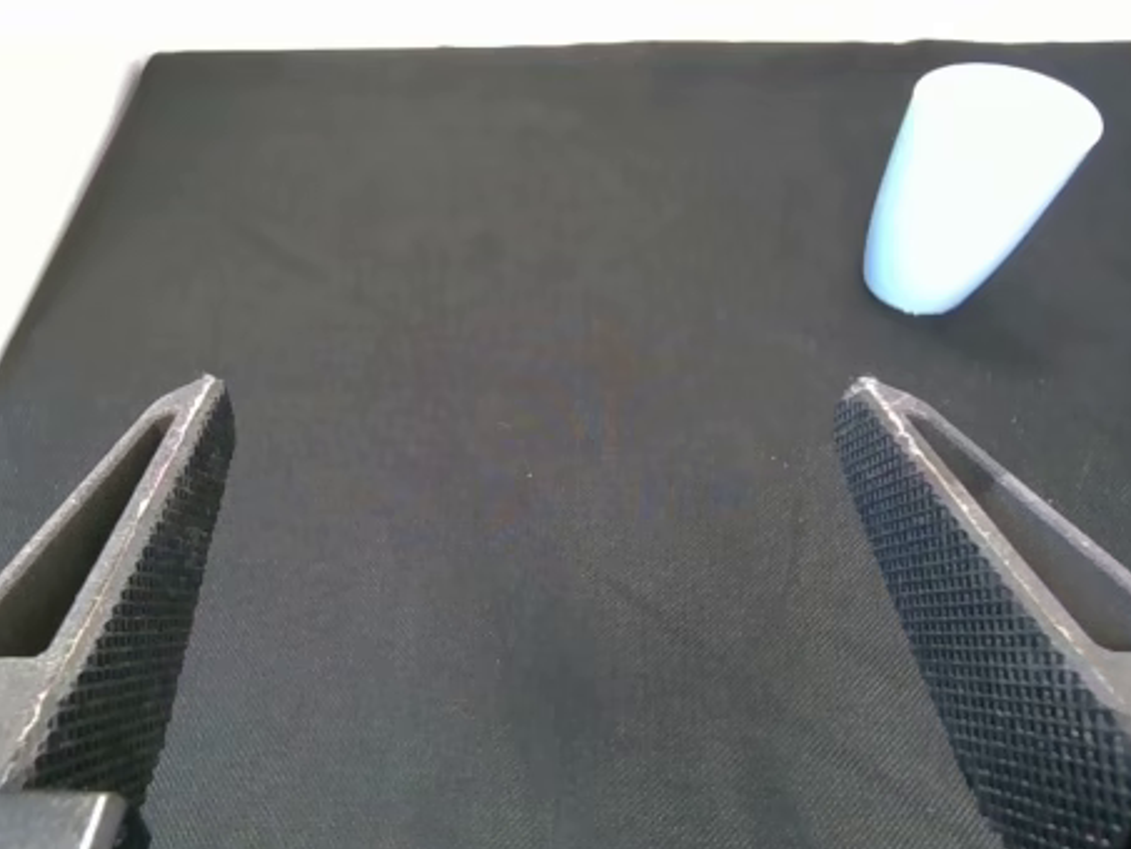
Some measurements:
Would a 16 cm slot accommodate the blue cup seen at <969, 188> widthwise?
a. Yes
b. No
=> a
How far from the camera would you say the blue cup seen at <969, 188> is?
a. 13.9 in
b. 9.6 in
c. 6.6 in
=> a
